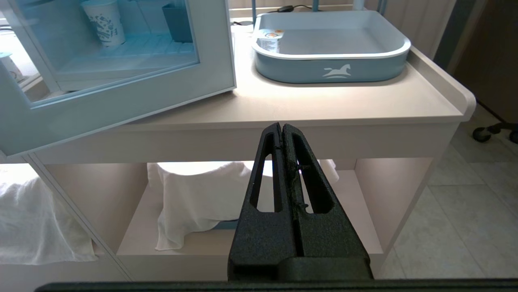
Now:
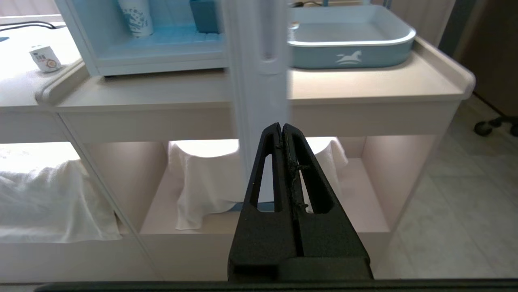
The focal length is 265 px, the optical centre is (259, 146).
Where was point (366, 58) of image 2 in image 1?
[357, 72]
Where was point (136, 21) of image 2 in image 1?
[104, 29]
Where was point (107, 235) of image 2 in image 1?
[81, 256]
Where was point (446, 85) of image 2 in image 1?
[445, 105]
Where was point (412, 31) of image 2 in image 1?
[407, 42]
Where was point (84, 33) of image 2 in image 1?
[38, 44]
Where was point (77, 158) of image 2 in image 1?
hidden
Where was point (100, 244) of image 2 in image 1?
[75, 265]
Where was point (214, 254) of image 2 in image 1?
[198, 274]
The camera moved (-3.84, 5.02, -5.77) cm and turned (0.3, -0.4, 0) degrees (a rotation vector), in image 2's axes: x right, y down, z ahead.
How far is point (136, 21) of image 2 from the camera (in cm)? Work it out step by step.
Match in image 1: (104, 29)
Lens distortion: small
Corrected for the turn = (104, 29) rotated by (-0.3, 0.4, 0) degrees = (107, 31)
Shift in x = 107 - 136 = -29 px
Pixels from centre = 107 - 259 = -152 px
Depth = (focal length × move right - pixels from centre × move ahead) / shift = (265 × (-3.84) - (-152) × (-5.77)) / (-29) = (-1017.6 - 877.04) / (-29) = -1894.64 / (-29) = 65.3 cm
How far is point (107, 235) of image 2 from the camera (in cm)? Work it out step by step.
Match in image 1: (81, 256)
Lens distortion: small
Corrected for the turn = (81, 256) rotated by (-0.3, 0.4, 0) degrees = (83, 257)
Shift in x = 83 - 107 = -24 px
Pixels from centre = 83 - 259 = -176 px
Depth = (focal length × move right - pixels from centre × move ahead) / shift = (265 × (-3.84) - (-176) × (-5.77)) / (-24) = (-1017.6 - 1015.52) / (-24) = -2033.12 / (-24) = 84.7 cm
